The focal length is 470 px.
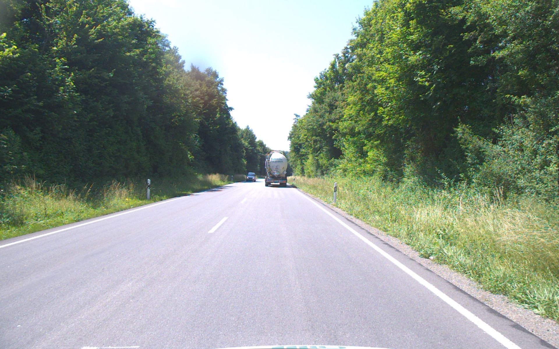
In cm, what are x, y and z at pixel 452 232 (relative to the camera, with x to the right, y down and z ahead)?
(357, 123, 996)

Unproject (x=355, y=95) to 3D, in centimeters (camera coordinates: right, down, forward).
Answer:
(462, -467, 3033)

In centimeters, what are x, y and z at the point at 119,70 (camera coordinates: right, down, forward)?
(-1143, -670, 3260)

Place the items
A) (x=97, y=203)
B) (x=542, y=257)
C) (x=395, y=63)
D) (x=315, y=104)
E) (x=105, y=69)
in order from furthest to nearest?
(x=315, y=104), (x=105, y=69), (x=97, y=203), (x=395, y=63), (x=542, y=257)

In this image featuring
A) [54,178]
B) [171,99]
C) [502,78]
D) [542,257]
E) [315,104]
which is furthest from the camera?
[315,104]

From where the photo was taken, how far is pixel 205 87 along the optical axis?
3082 inches

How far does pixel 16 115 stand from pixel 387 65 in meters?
17.7

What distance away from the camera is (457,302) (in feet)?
18.5

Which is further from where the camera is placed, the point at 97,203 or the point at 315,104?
the point at 315,104

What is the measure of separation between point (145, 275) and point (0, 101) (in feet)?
56.7

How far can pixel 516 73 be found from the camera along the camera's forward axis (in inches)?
590

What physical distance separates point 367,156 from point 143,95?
17.8 metres

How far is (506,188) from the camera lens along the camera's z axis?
570 inches

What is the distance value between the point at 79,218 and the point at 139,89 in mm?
19641

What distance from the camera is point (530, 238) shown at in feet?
23.1

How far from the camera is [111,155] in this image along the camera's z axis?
3055cm

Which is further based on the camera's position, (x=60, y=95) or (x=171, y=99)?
(x=171, y=99)

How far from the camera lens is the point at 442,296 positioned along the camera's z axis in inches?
234

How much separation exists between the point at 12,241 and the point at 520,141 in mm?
14357

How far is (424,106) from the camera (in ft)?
67.8

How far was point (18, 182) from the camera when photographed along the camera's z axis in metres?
18.8

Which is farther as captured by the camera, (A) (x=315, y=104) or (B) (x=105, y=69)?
(A) (x=315, y=104)

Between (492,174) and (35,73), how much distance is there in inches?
921
